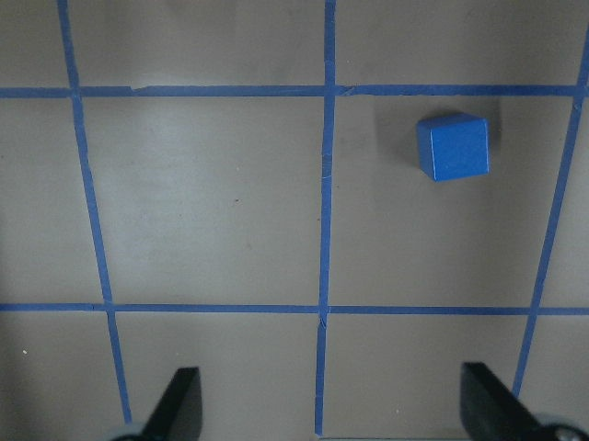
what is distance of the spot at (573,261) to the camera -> 46.2 cm
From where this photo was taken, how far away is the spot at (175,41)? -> 39.7 cm
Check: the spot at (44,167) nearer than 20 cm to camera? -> No
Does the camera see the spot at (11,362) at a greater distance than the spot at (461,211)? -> Yes
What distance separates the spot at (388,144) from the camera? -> 42.5 cm
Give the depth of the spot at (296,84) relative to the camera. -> 40.8 cm
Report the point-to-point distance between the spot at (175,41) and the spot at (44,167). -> 18.9 cm
